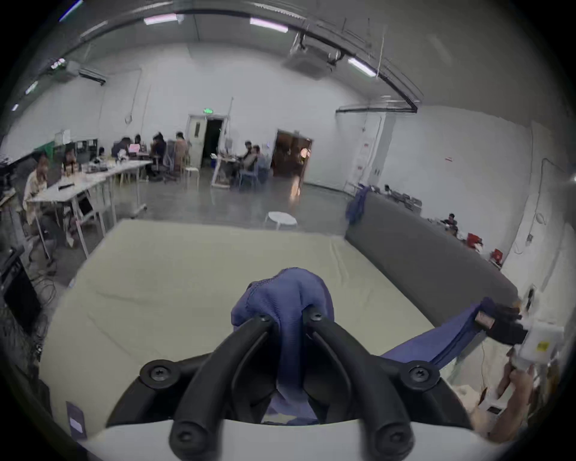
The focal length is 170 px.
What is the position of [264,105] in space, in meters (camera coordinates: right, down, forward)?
(-0.927, -4.866, 5.436)

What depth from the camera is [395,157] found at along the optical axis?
6075 millimetres

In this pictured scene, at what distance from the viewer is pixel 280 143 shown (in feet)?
21.713

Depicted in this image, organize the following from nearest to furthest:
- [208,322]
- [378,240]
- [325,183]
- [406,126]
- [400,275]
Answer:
1. [208,322]
2. [400,275]
3. [378,240]
4. [406,126]
5. [325,183]

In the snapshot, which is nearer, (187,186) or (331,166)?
(187,186)

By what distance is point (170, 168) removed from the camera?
3.491 meters

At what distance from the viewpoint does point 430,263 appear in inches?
32.28

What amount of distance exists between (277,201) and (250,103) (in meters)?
4.388

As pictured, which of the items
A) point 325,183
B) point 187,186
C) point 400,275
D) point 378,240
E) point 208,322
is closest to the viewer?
point 208,322

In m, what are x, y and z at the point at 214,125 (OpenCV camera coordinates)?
(-2.849, -4.047, 5.384)

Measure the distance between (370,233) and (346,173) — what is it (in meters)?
7.704

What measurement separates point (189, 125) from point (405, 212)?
7152 mm

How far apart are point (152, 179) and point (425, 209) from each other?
28.984 feet

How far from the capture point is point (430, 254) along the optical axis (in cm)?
82.9

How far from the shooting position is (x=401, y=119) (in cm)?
540.5

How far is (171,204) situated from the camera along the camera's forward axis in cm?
256.6

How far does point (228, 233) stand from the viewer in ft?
3.974

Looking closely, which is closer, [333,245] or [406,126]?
[333,245]

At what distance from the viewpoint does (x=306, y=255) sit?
1194 millimetres

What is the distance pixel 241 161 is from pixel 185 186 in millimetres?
1663

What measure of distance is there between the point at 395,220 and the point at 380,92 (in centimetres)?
778.9

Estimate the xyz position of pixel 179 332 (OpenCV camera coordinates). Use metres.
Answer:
(-0.398, 0.372, 0.472)
